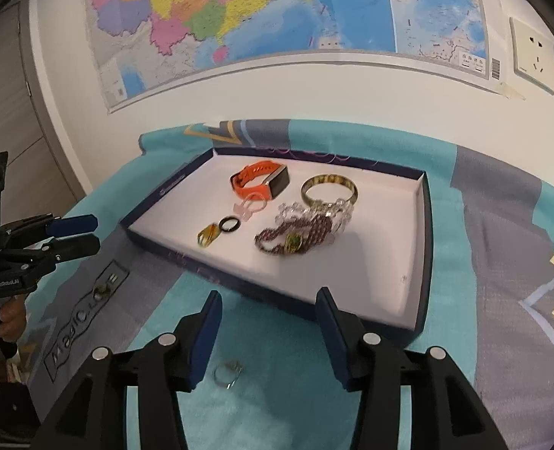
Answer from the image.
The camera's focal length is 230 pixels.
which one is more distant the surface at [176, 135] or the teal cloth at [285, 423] surface at [176, 135]
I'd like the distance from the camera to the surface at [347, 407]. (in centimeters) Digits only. 10.1
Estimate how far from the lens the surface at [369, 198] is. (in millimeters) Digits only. 236
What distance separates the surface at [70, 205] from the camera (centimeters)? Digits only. 98.2
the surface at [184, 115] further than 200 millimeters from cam Yes.
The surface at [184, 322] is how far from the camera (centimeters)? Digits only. 8.5
